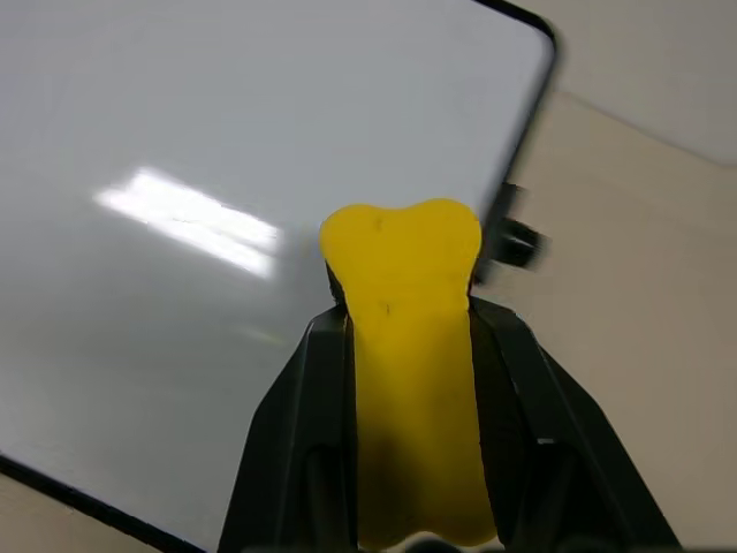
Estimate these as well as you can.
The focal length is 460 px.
Which is nearest the camera out of the spot at pixel (258, 470) and the spot at pixel (218, 195)? Answer in a sentence.
Out of the spot at pixel (258, 470) and the spot at pixel (218, 195), closest to the camera is the spot at pixel (258, 470).
I want the one farther from the camera, the spot at pixel (340, 391) or the spot at pixel (339, 173). Answer in a sentence.
Checking the spot at pixel (340, 391) against the spot at pixel (339, 173), the farther from the camera turns out to be the spot at pixel (339, 173).
How far is the spot at pixel (347, 241) from the spot at pixel (258, 470) in cm? A rough figure will do. Answer in a sentence.
The spot at pixel (347, 241) and the spot at pixel (258, 470) are 5 cm apart.
What's the distance between the spot at pixel (218, 195) and the spot at pixel (323, 407) in cm? A rough figure will do. Answer in a sentence.
The spot at pixel (218, 195) and the spot at pixel (323, 407) sit about 10 cm from each other.
Distance of the spot at pixel (323, 407) from the lens in cm? A rough figure will do. Answer in a sentence.
The spot at pixel (323, 407) appears at a camera distance of 7 cm.
please estimate depth for the spot at pixel (526, 429)
Use cm. A rough figure will do. Answer in a sentence.
The image puts the spot at pixel (526, 429) at a depth of 6 cm.
